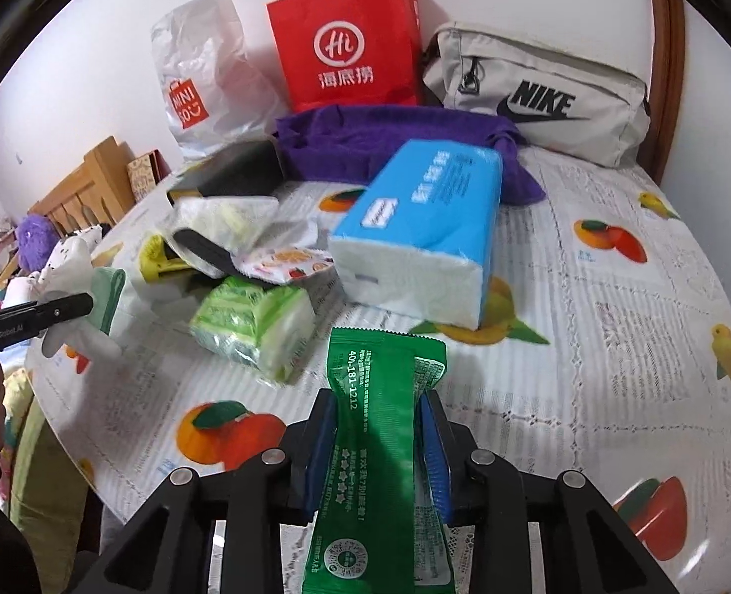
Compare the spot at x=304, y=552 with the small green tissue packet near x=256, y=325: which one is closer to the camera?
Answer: Of the small green tissue packet near x=256, y=325 and the spot at x=304, y=552, the one nearer the lens is the spot at x=304, y=552.
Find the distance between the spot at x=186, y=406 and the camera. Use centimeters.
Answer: Relative to the camera, the spot at x=186, y=406 sits at a depth of 16.9cm.
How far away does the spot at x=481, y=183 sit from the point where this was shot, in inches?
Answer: The spot at x=481, y=183 sits 7.3in from the camera.
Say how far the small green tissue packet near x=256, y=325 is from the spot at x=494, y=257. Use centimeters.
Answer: The spot at x=494, y=257 lies at a distance from the small green tissue packet near x=256, y=325 of about 17.3cm.
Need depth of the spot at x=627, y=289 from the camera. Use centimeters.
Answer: From the lens, the spot at x=627, y=289 is about 18.0cm away.
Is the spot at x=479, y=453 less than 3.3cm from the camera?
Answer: nope
